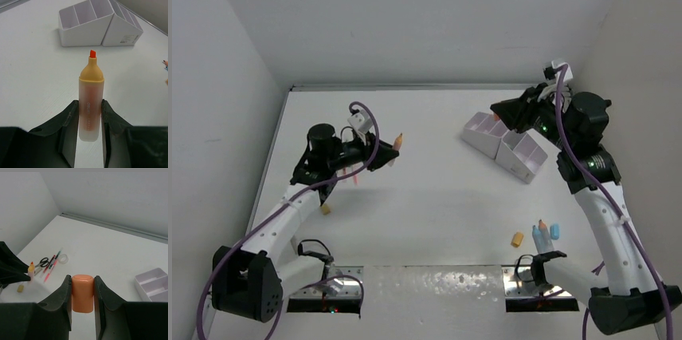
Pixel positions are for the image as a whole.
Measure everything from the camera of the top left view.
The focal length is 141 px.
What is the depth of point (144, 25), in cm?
64.7
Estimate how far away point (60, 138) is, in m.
0.070
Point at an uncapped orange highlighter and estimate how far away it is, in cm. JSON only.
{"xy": [91, 104], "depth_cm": 13.5}
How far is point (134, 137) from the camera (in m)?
0.034
